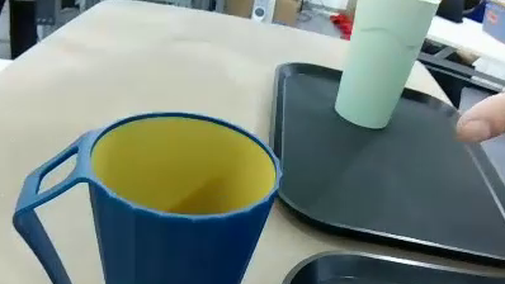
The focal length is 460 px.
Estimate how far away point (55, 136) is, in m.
0.399
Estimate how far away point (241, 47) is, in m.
0.658
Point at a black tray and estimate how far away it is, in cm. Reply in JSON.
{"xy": [404, 184], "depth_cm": 40.8}
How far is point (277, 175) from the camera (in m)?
0.183
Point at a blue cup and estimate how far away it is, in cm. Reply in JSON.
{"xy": [184, 184], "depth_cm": 23.0}
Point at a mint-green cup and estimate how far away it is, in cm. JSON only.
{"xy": [395, 13], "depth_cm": 41.0}
